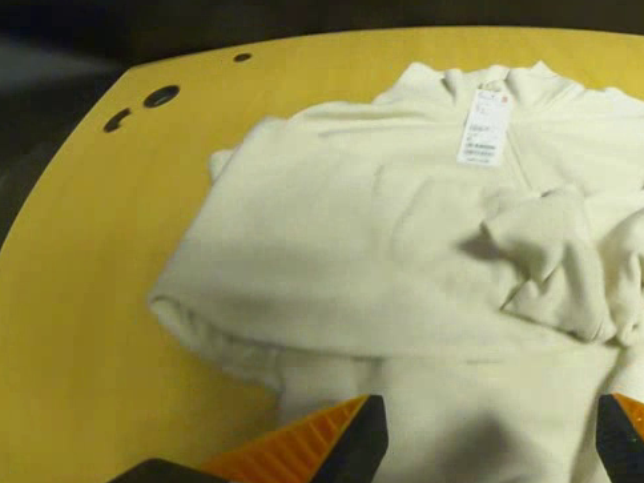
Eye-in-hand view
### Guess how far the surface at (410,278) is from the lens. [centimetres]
27.7 centimetres

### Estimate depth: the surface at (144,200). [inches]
16.7 inches

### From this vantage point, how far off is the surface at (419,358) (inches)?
9.4 inches

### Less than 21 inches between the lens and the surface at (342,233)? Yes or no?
yes

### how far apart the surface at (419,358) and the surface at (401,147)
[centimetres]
21.0 centimetres

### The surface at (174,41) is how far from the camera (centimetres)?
57.2 centimetres

